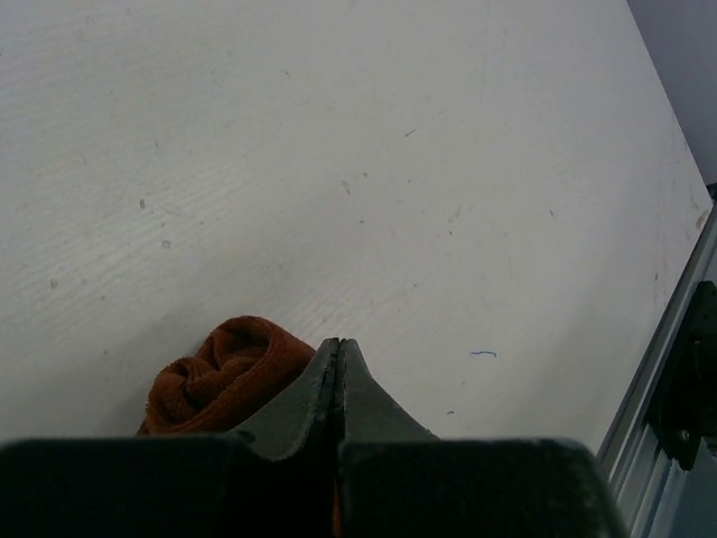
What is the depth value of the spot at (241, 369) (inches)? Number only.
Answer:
5.4
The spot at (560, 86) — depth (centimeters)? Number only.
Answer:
37.3
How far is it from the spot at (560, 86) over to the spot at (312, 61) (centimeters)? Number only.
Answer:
24.5
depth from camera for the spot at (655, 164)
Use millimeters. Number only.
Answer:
460
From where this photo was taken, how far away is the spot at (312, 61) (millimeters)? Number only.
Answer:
235
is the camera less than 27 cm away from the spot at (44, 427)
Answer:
yes
